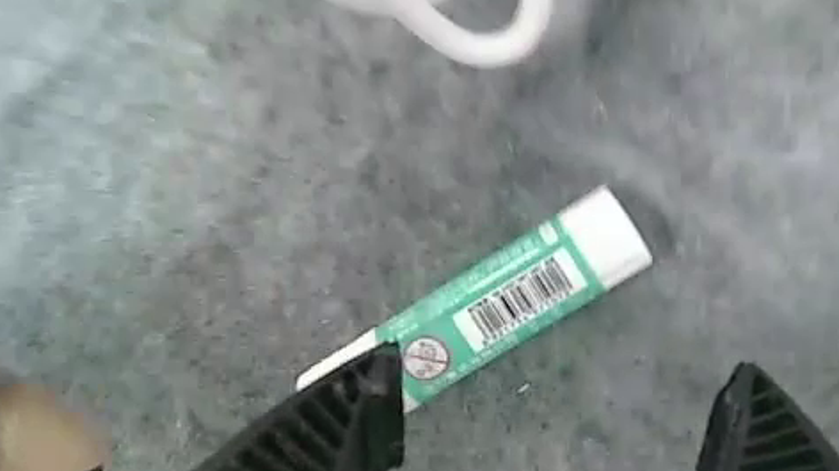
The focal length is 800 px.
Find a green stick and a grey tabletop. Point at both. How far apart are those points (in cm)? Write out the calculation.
Green stick: pixel (487, 299), depth ≈ 17.2 cm
Grey tabletop: pixel (809, 80), depth ≈ 18.1 cm
Gap in the image plane ≈ 8.8 cm
Depth gap = 18.1 − 17.2 = 0.9 cm
Total distance = √(gap in the image plane² + depth gap²) = √(8.8² + 0.9²) = 8.8 cm
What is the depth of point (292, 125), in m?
0.201
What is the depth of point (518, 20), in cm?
19.3
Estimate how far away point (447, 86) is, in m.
0.195
